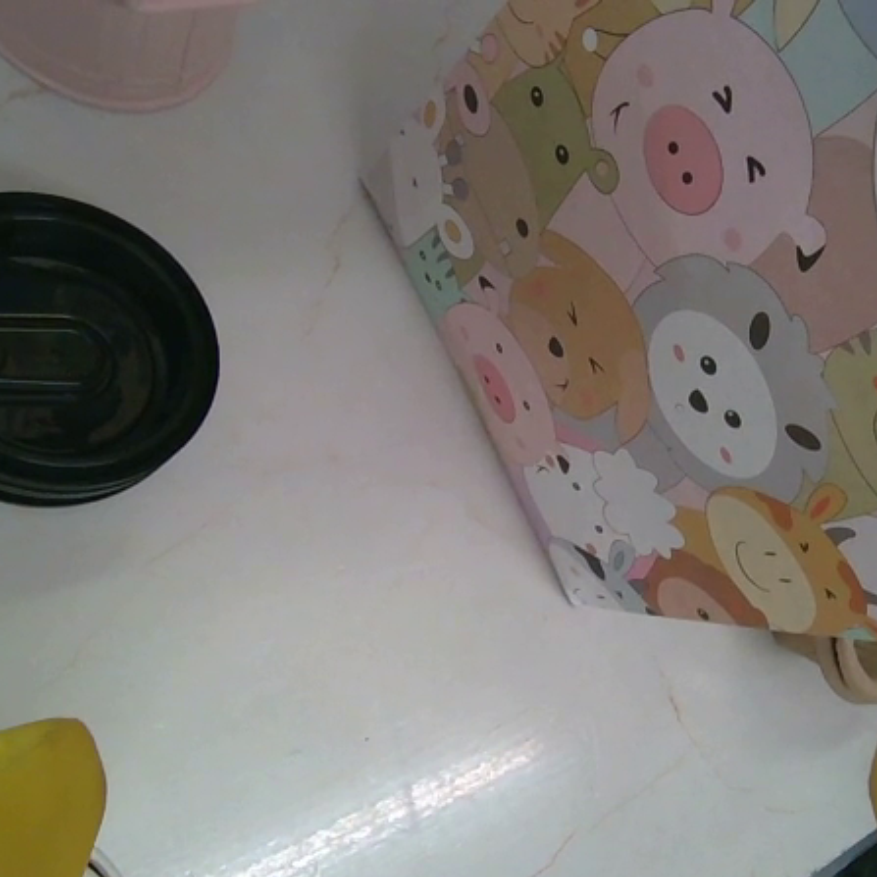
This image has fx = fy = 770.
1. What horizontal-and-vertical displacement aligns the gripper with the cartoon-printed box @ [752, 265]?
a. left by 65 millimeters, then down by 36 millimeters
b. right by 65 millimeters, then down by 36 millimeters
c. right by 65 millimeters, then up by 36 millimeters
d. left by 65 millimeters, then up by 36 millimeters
c
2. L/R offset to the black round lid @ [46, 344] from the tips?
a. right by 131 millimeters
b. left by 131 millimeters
b
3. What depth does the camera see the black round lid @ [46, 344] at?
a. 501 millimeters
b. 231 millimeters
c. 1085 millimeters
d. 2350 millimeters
b
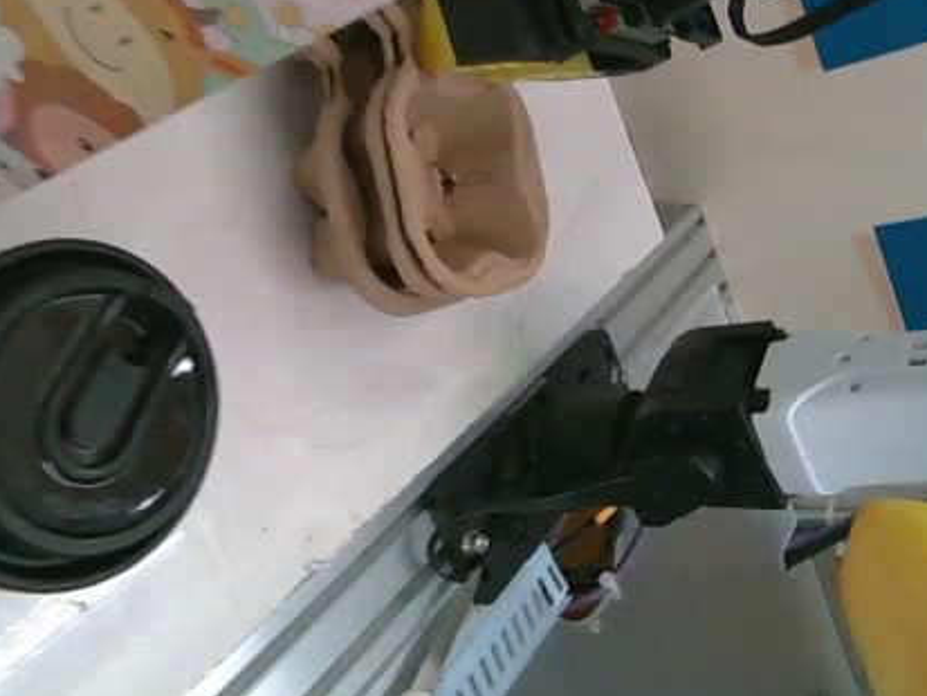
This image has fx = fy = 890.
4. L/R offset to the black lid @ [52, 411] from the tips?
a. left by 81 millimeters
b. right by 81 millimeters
a
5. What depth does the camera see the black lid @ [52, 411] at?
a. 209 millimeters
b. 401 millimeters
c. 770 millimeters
a
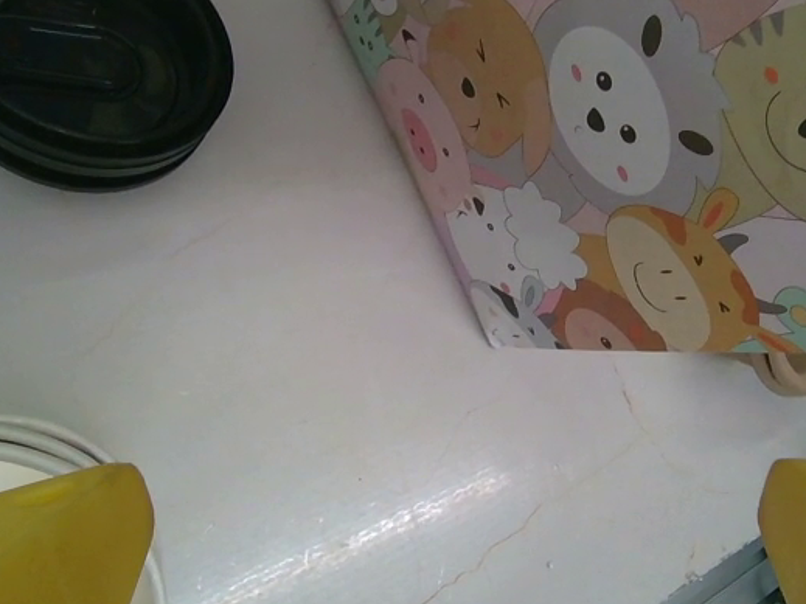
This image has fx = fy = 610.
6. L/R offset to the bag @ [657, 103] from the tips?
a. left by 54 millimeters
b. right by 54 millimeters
b
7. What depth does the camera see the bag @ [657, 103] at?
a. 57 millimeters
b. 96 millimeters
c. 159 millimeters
c
